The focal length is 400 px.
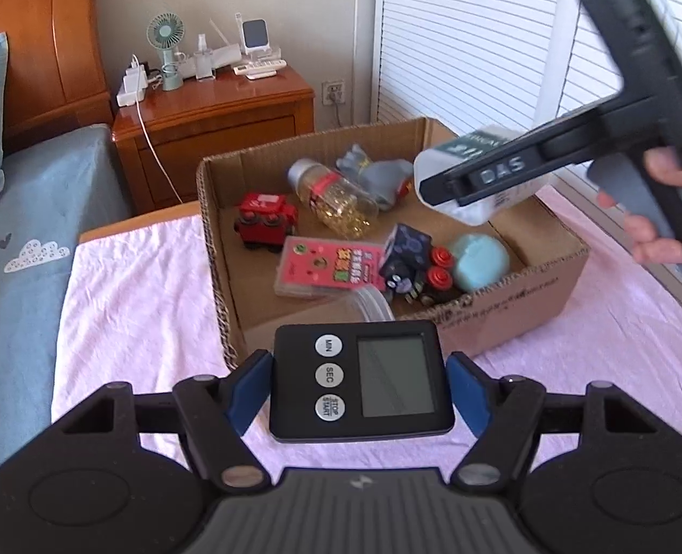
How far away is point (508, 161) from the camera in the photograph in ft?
0.51

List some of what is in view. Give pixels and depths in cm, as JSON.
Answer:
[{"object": "red toy truck", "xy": [264, 223], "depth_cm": 33.3}, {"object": "pill bottle", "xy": [335, 199], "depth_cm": 33.8}, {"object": "blue ball", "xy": [479, 260], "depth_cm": 30.0}, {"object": "pink card pack", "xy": [327, 269], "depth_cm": 31.0}, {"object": "cardboard box", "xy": [543, 289], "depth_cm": 25.0}, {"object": "grey figurine", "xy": [376, 173], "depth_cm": 36.6}]

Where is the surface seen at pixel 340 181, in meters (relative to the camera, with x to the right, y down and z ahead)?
(-0.001, -0.084, 0.347)

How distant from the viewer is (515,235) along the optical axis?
331mm

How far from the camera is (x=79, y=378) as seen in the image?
0.27 m

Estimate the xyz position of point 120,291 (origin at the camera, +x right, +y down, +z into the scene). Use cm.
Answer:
(-20.4, 1.5, 33.3)

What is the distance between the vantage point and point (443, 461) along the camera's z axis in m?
0.23

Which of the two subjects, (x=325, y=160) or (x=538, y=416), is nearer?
(x=538, y=416)

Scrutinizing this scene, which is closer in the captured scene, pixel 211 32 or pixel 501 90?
pixel 501 90

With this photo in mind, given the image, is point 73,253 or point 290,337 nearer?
point 290,337

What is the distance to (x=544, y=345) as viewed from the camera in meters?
0.29

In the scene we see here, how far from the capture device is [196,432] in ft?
0.24

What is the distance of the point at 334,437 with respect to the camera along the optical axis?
0.12 metres

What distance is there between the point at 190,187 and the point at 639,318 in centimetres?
92.3

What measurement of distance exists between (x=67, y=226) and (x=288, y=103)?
55.9 cm

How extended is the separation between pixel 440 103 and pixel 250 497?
108.5 centimetres

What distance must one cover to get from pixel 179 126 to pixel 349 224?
0.64m

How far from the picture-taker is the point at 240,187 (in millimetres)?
388
